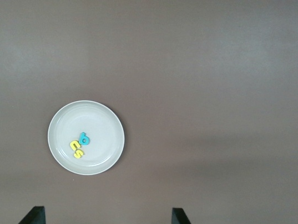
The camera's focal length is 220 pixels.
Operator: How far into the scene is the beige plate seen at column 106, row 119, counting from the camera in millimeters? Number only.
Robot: 560
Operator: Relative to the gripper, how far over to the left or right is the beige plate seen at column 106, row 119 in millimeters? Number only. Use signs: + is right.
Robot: -32
